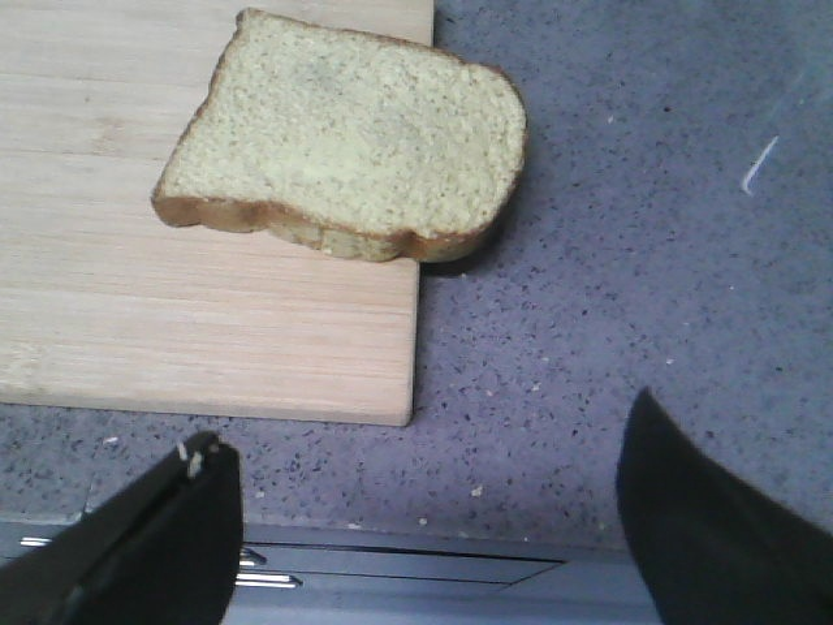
Tell me the width of the bread @ (345, 137) in the real world. I need it in millimetres. Answer: 140 millimetres
